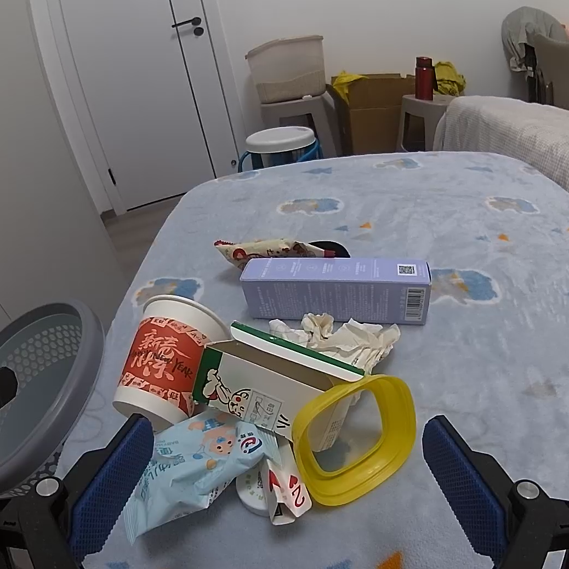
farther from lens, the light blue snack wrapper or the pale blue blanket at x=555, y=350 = the pale blue blanket
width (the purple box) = 5.0 cm
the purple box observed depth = 24.8 cm
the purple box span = 15.0 cm
